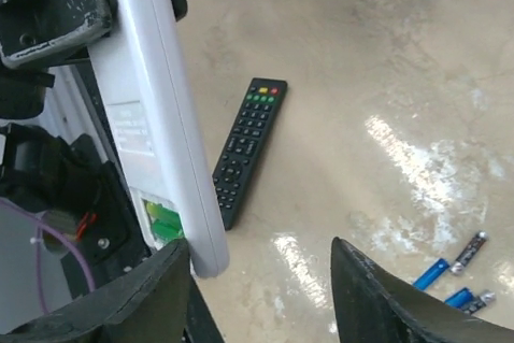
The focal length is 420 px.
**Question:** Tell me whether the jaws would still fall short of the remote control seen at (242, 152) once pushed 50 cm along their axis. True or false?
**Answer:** false

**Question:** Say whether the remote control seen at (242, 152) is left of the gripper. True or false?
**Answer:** true

